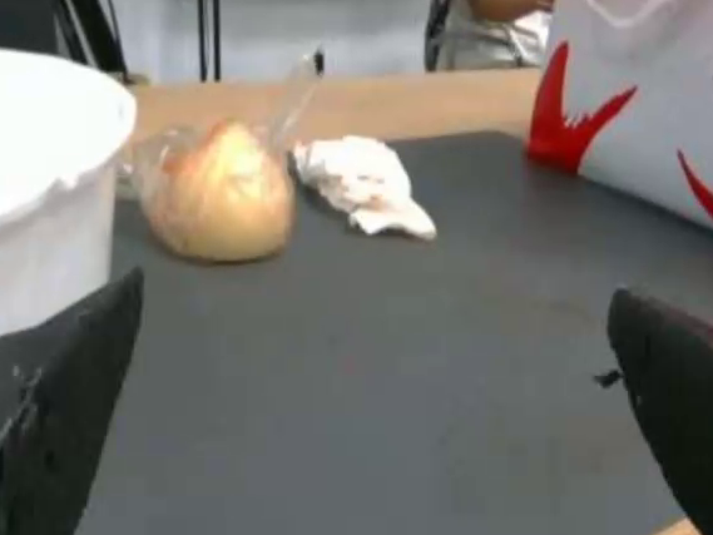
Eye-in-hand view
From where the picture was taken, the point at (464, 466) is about 25.0 centimetres away.
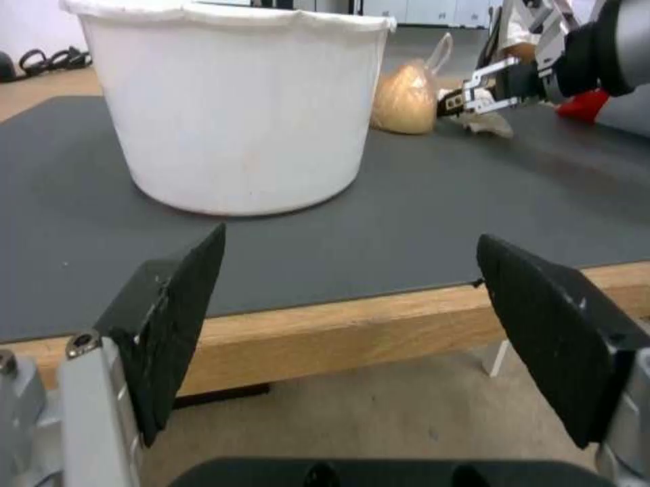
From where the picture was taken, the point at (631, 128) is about 45.2 centimetres away.
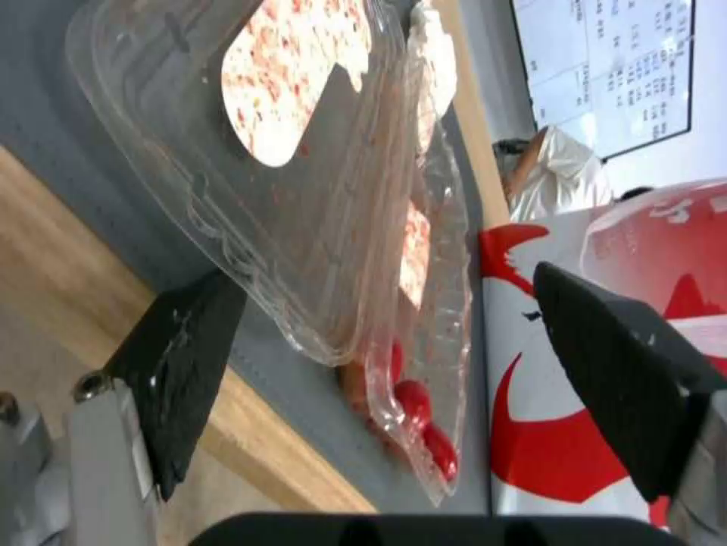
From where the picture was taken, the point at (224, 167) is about 13.0 centimetres away.
